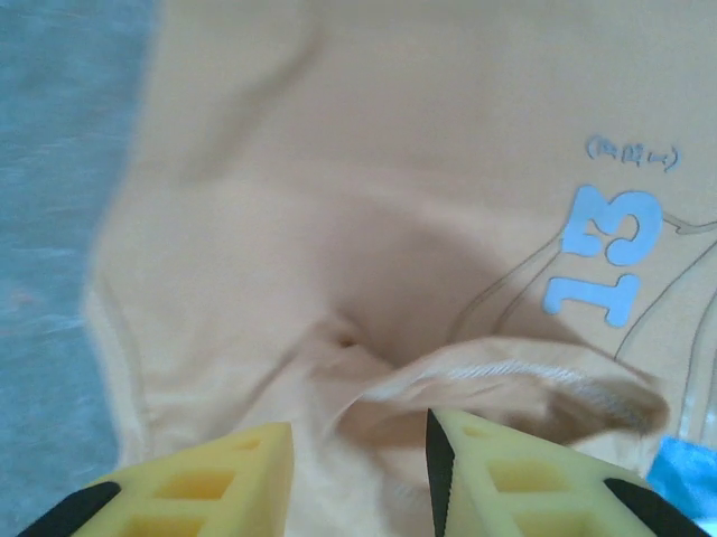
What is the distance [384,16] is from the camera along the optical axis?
14.3 cm

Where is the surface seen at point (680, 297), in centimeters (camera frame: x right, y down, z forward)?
(10.6, 0.9, 14.1)

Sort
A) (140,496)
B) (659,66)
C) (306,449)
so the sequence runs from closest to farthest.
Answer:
(140,496) → (659,66) → (306,449)

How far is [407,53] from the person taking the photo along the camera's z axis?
0.144m

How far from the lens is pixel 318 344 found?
0.172 meters

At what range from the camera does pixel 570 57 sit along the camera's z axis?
0.440 feet

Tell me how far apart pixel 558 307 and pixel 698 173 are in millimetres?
57

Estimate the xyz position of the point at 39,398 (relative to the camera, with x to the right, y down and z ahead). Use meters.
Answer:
(-0.150, 0.062, 0.209)

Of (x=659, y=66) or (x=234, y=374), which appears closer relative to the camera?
(x=659, y=66)

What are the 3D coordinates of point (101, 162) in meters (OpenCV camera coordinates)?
(-0.101, -0.043, 0.176)

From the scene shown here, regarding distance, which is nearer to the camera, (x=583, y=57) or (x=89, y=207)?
(x=583, y=57)

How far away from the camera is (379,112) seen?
0.150 metres

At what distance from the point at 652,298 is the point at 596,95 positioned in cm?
6.8

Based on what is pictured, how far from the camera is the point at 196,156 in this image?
0.548 ft

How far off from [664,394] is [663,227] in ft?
0.188

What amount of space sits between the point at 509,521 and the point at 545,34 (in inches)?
5.41

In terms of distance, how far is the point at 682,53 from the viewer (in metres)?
0.128

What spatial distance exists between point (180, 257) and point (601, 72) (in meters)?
0.162

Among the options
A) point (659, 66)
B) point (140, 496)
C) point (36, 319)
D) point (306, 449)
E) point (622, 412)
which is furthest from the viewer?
point (36, 319)

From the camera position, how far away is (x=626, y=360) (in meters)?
0.149

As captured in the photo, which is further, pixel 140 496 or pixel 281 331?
pixel 281 331

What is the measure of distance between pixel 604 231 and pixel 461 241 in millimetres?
45

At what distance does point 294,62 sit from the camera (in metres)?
0.152
